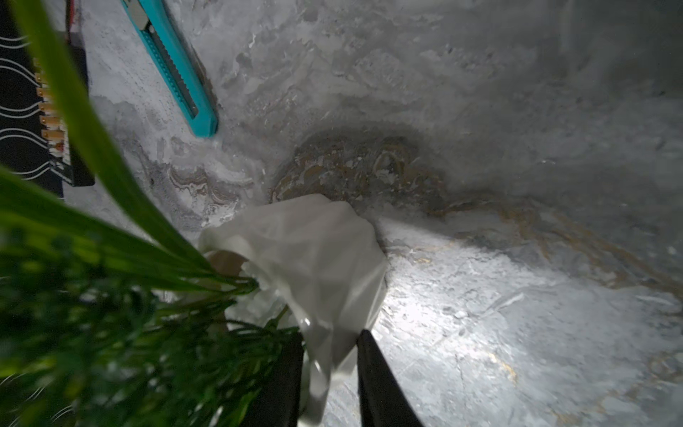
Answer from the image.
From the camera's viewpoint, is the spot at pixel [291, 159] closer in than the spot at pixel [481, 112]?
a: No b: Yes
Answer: a: No
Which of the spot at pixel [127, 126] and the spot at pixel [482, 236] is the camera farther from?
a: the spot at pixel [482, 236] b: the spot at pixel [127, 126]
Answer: b: the spot at pixel [127, 126]
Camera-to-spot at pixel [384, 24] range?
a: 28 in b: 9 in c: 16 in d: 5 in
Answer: d: 5 in
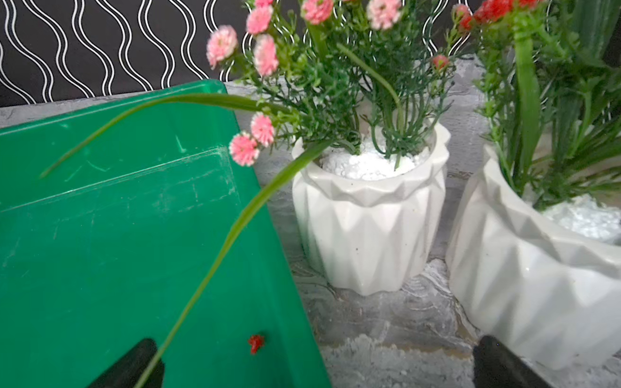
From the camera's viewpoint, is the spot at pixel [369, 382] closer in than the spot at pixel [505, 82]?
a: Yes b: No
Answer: b: No
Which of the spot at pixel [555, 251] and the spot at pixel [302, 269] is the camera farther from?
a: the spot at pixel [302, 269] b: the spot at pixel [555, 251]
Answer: a: the spot at pixel [302, 269]
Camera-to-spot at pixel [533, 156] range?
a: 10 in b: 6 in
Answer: b: 6 in
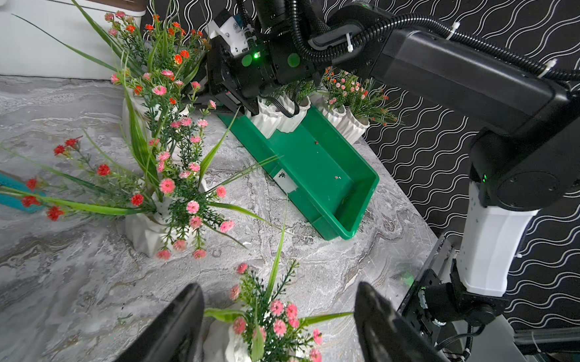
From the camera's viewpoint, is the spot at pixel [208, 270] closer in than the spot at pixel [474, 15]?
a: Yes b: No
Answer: a: Yes
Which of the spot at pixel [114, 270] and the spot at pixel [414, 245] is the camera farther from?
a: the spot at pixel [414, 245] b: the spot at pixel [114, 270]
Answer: a: the spot at pixel [414, 245]
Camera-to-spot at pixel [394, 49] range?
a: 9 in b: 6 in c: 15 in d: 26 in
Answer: a: 9 in
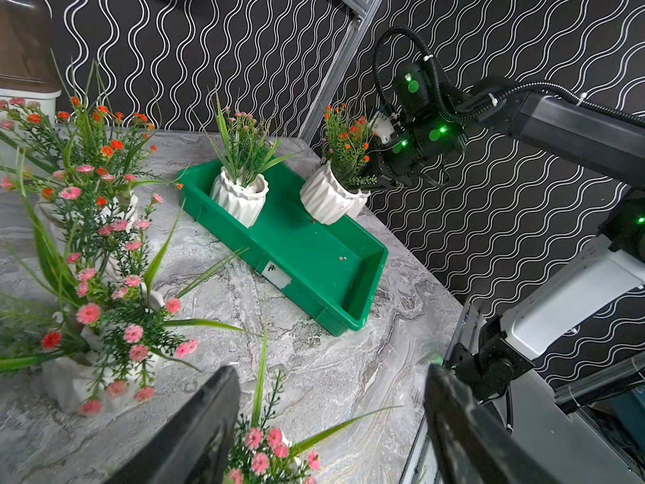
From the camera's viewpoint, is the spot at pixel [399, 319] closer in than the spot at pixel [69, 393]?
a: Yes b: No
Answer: b: No
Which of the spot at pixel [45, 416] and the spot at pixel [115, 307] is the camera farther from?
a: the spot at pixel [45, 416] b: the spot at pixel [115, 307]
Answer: a: the spot at pixel [45, 416]
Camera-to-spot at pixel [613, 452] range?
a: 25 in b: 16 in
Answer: a: 25 in
